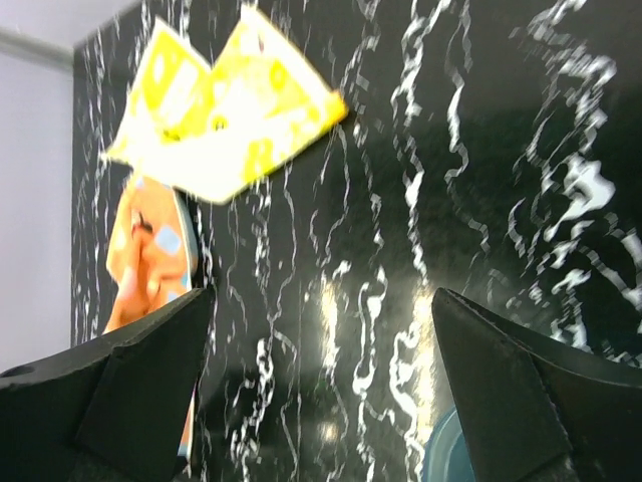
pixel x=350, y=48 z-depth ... 37.8 cm
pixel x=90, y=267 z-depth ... 71.0 cm
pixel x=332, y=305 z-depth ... 38.6 cm
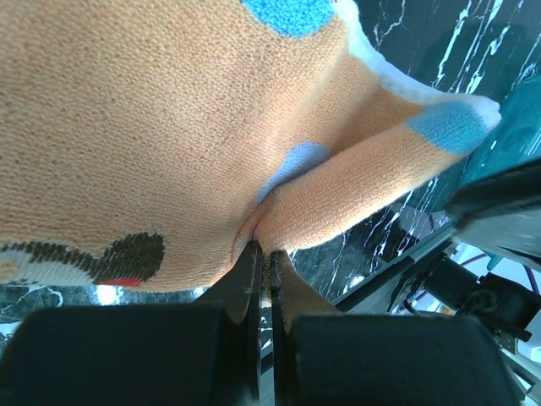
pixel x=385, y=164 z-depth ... 12.5 cm
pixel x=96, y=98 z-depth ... 7.9 cm
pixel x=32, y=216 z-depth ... 8.2 cm
